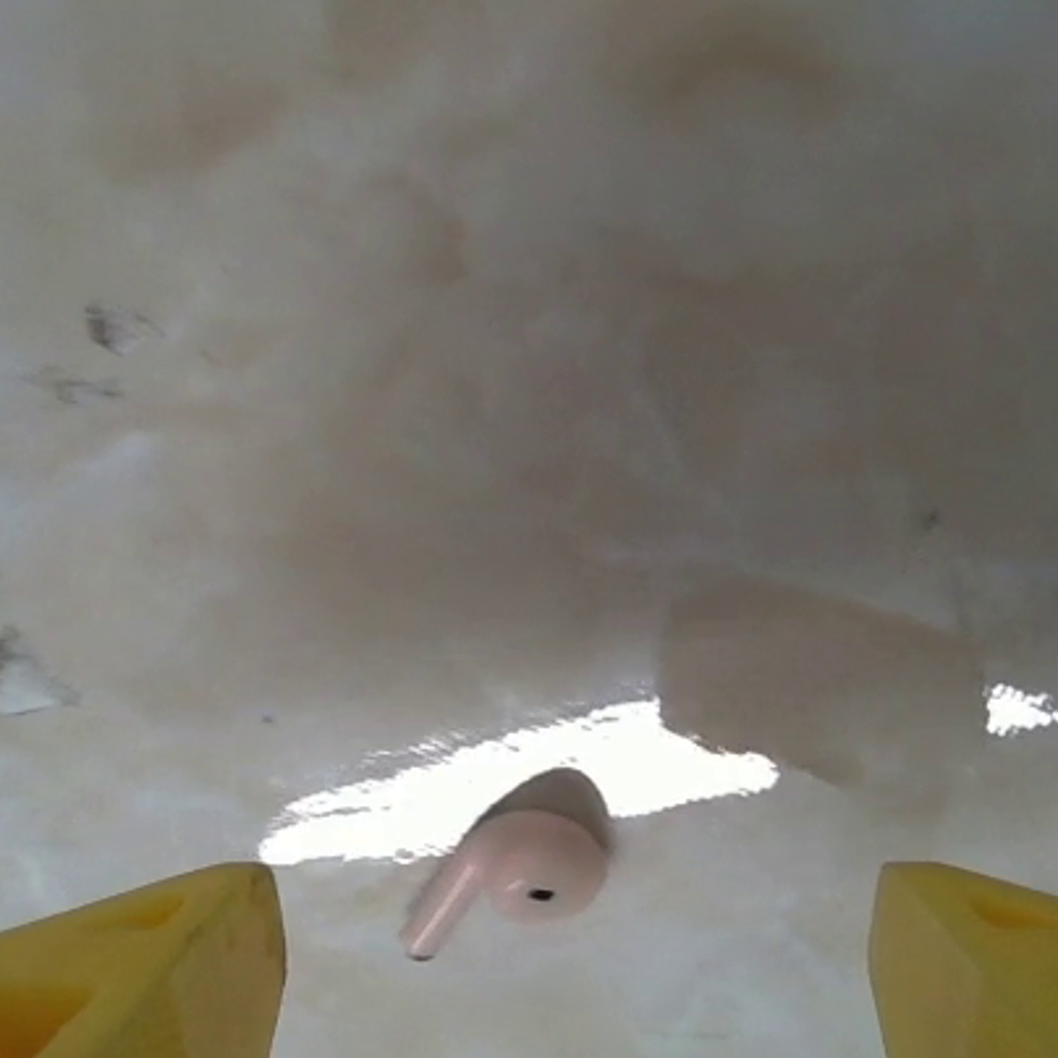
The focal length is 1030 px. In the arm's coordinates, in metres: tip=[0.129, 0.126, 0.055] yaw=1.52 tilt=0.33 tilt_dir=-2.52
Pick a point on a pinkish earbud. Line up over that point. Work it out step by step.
Pinkish earbud: at (538, 865)
Going straight down, the gripper lands at: (646, 724)
Offset right in the picture ≈ -0.014 m
Offset up in the picture ≈ -0.021 m
Picture right, in the arm's axes = (cos(yaw), sin(yaw)) = (cos(1.52), sin(1.52)) = (0.051, 0.999)
Picture up, in the arm's axes = (-sin(yaw), cos(yaw)) = (-0.999, 0.051)
Move = offset right · picture right + offset up · picture up = -0.014 · (0.051, 0.999) + (-0.021) · (-0.999, 0.051) = (0.020, -0.015) m
New position = tip + move = (0.129, 0.126) + (0.020, -0.015) = (0.149, 0.111) m
Distance to move = √(0.020² + (-0.015)²) = 0.025 m
Lined up before the move (within 0.02 m)? 0.025 ≥ 0.02, so no
